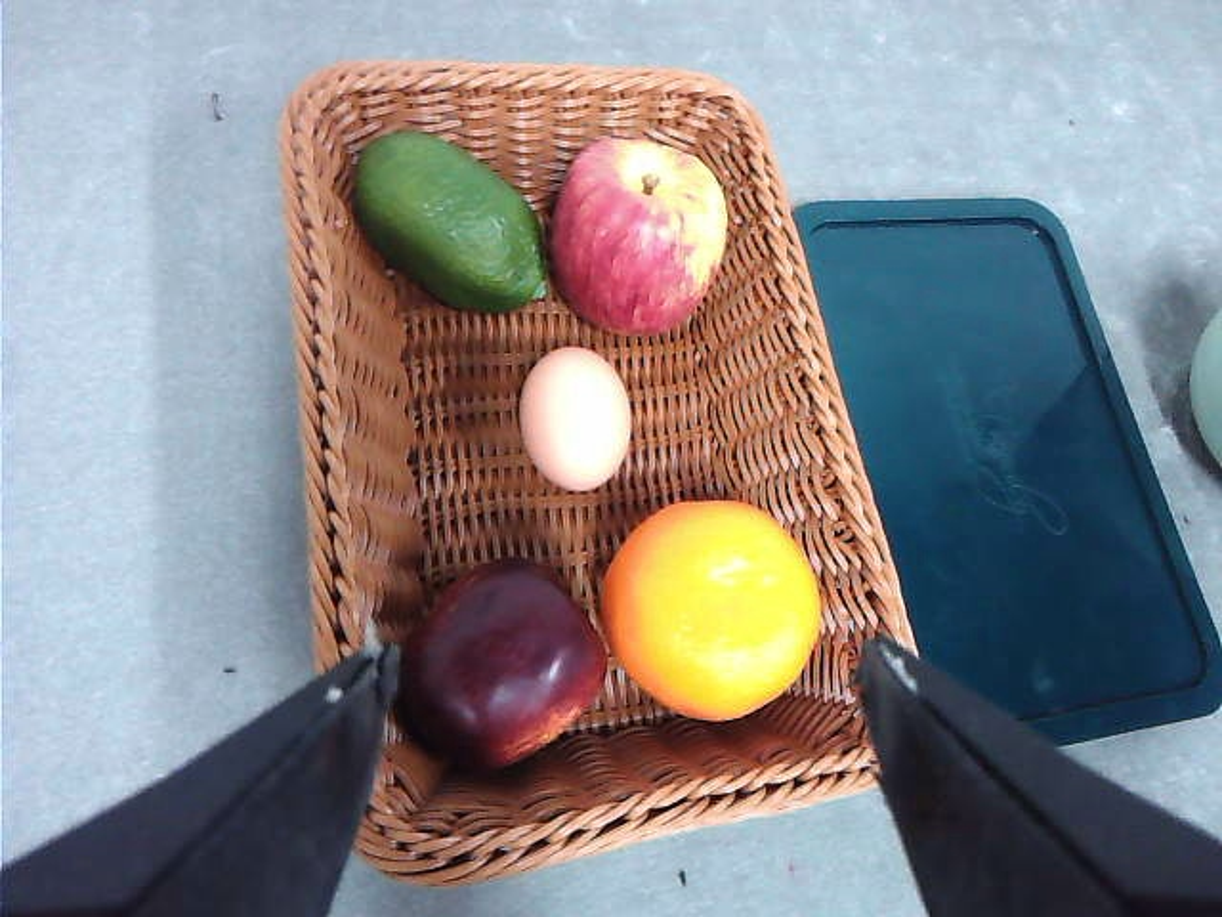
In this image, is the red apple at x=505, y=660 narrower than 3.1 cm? Nope
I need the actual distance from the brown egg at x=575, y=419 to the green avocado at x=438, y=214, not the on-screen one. They're about 9.3 cm apart.
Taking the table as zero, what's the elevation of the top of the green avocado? Its top is 6.7 cm up.
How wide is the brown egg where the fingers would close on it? I'd estimate 4.2 cm.
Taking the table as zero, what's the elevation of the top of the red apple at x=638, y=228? It reaches 8.2 cm.
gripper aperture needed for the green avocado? That'd be about 5.2 cm.
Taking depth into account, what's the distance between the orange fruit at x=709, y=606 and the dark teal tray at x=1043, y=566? approx 19.7 cm
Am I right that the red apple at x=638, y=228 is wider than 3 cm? Yep
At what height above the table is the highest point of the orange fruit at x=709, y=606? Its top is 7.3 cm up.
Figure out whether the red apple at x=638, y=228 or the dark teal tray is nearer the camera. The red apple is closest.
